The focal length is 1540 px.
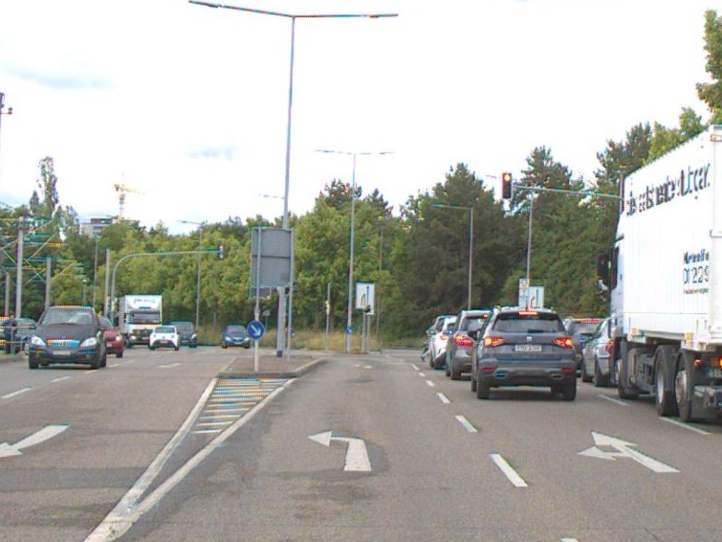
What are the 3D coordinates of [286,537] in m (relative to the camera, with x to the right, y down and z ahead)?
(-0.49, 1.67, 10.14)

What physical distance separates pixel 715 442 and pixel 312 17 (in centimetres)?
3727

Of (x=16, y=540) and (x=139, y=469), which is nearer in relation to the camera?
(x=16, y=540)

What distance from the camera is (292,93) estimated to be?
174ft

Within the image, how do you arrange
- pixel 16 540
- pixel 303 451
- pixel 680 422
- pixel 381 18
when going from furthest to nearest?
1. pixel 381 18
2. pixel 680 422
3. pixel 303 451
4. pixel 16 540

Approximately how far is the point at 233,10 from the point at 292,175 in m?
5.68

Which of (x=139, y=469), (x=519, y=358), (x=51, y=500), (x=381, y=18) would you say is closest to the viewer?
(x=51, y=500)

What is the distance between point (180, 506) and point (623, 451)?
6328mm

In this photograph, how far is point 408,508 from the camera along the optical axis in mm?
11603

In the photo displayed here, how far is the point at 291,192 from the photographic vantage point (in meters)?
52.4

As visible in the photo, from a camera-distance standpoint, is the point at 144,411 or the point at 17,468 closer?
the point at 17,468

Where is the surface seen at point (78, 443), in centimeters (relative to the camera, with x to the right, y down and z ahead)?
(-305, 178, 1688)

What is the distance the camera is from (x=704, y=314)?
64.2 ft

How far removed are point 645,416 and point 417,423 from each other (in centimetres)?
358

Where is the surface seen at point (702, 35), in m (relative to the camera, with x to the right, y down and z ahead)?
(10.31, -6.77, 46.35)

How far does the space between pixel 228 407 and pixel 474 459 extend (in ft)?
28.8

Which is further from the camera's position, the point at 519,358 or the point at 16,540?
the point at 519,358

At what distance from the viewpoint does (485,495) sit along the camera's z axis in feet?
40.9

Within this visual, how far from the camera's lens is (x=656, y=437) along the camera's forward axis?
18425 mm

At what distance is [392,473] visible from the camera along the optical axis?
14.2 metres

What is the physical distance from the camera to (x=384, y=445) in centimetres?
1700

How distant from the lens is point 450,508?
1158 cm

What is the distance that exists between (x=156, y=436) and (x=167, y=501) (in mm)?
6262
